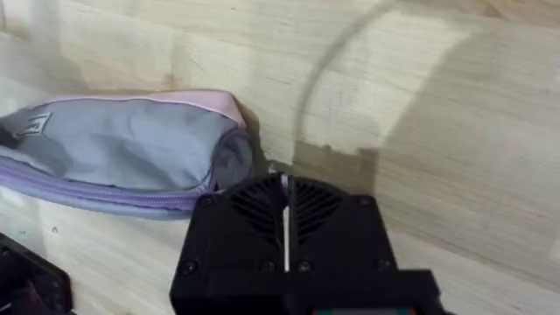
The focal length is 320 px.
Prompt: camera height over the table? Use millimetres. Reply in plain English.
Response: It's 204 mm up.

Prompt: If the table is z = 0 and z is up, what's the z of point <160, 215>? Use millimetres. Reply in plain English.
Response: Its height is 82 mm.

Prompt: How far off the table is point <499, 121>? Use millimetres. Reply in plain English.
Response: It's 0 mm up.

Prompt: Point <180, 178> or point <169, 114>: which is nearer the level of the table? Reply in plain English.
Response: It's point <169, 114>.

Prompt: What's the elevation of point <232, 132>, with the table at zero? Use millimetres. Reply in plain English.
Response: It's 30 mm up.

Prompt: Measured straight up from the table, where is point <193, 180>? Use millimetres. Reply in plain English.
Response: It's 64 mm up.

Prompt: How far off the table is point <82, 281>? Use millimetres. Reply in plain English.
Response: Its height is 0 mm.

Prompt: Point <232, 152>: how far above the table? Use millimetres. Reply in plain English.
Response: It's 33 mm up.

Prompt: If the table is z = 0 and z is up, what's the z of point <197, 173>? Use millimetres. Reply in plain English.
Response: Its height is 61 mm.

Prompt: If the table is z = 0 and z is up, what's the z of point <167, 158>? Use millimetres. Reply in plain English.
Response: Its height is 59 mm.

